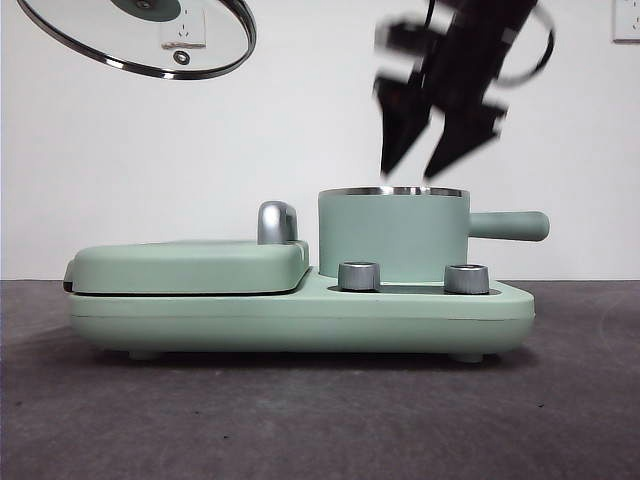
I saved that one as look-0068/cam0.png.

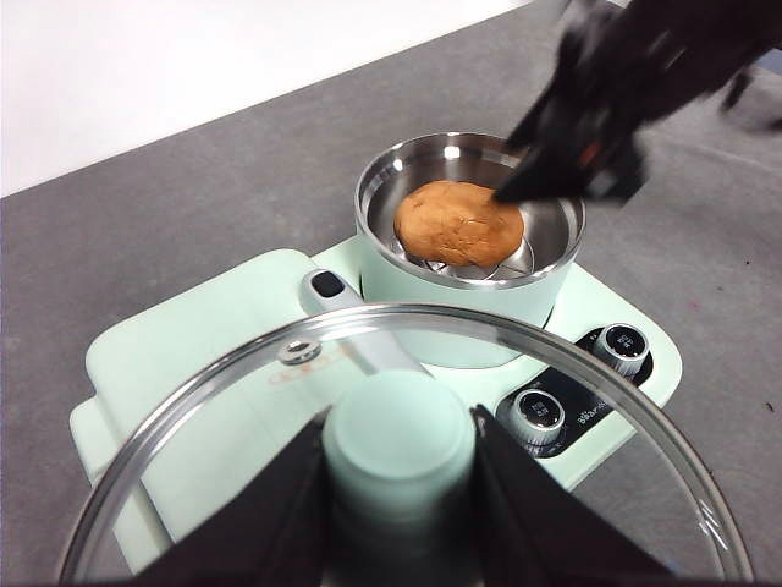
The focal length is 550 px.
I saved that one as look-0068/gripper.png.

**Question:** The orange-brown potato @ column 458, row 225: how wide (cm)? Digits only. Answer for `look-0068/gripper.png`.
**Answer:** 8.8

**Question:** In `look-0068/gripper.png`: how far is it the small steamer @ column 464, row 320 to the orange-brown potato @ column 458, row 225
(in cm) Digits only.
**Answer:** 20.0

